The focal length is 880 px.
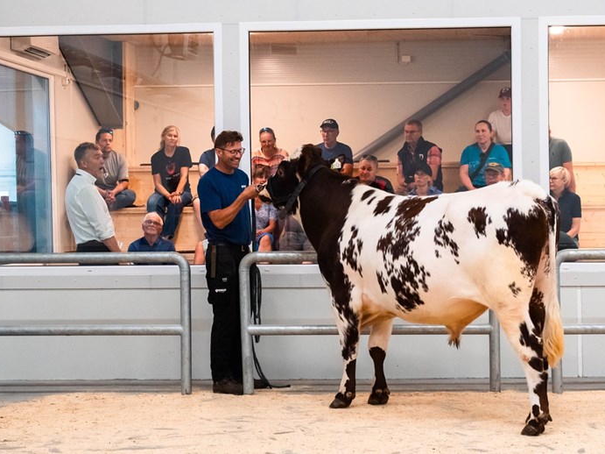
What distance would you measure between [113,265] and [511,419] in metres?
3.09

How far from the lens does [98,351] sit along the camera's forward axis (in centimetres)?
645

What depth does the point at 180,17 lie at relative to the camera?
6368 mm

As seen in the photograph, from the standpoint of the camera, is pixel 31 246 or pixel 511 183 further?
pixel 31 246

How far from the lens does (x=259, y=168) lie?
6.35 metres

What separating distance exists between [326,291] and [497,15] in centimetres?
230

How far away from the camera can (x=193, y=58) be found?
6397 millimetres

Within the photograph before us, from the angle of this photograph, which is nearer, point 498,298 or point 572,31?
point 498,298

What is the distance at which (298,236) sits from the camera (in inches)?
251

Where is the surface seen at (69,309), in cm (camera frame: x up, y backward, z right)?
(-60, -644, -170)

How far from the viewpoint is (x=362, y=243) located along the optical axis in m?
5.26

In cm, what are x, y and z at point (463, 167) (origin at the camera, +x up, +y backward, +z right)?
(43, -628, 116)

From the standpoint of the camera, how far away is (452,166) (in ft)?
20.6

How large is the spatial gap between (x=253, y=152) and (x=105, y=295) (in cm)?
150

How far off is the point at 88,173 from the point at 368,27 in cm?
231

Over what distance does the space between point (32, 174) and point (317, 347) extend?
8.12 ft

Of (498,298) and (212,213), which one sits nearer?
(498,298)

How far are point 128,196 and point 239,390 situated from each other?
169cm

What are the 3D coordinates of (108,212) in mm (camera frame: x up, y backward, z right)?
(107, -6523, -1438)

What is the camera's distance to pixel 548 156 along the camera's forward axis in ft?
20.3

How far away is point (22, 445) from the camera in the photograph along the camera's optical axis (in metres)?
4.62
